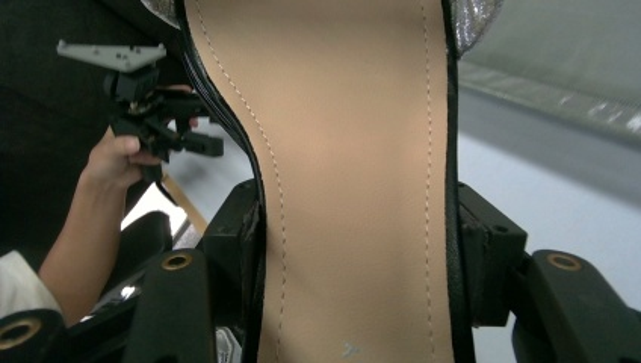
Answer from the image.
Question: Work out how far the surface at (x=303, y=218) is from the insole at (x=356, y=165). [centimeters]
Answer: 1.8 centimeters

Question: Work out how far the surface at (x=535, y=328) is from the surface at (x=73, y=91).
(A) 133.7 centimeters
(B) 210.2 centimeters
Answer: A

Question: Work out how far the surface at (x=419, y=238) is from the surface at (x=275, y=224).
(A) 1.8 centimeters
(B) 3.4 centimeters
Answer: B

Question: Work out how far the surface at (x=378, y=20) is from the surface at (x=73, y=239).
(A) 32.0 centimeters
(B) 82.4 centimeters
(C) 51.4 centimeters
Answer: C

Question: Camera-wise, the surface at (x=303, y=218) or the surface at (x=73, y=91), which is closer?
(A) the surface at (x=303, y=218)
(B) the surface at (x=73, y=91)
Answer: A

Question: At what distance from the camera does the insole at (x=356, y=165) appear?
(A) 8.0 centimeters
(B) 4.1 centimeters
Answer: A

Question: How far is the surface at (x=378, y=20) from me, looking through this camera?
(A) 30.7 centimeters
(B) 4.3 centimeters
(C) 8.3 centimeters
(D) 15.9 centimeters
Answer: C

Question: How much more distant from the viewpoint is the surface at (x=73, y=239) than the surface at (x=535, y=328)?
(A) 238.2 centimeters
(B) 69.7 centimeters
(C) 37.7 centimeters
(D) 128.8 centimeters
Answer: C

